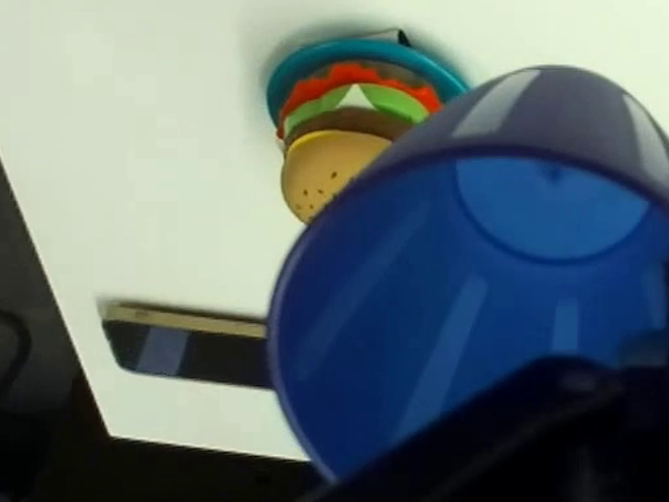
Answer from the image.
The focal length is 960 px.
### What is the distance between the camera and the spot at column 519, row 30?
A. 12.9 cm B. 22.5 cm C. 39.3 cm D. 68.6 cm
C

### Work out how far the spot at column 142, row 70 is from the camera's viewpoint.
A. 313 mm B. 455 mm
B

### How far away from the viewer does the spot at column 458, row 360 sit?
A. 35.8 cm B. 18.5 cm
B

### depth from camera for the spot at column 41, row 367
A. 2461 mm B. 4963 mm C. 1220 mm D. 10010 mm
A

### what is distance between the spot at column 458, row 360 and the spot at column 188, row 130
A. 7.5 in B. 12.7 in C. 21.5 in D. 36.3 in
B

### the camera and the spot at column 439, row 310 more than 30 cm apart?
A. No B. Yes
A

